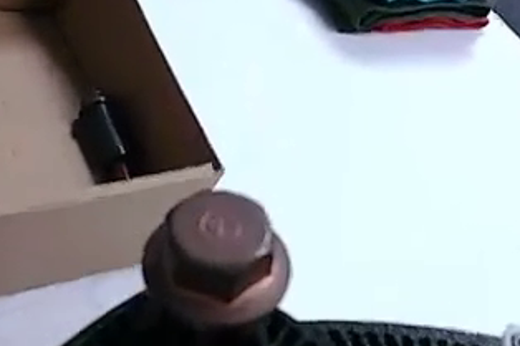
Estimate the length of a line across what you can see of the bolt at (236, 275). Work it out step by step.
Real size ~ 2.2 cm
Edges: (164, 220), (277, 306)
Apparent size = sqrt((277 - 164)**2 + (306 - 220)**2) = 142 px
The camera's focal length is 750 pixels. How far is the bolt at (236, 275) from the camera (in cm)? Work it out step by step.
Distance = focal length * real size / apparent size = 750 * 2.2 / 142 = 11.6 cm
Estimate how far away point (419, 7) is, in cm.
58.4
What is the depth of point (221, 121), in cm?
44.6
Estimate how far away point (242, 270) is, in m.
0.111
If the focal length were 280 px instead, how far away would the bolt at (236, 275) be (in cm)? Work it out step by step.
Distance = focal length * real size / apparent size = 280 * 2.2 / 142 = 4.3 cm
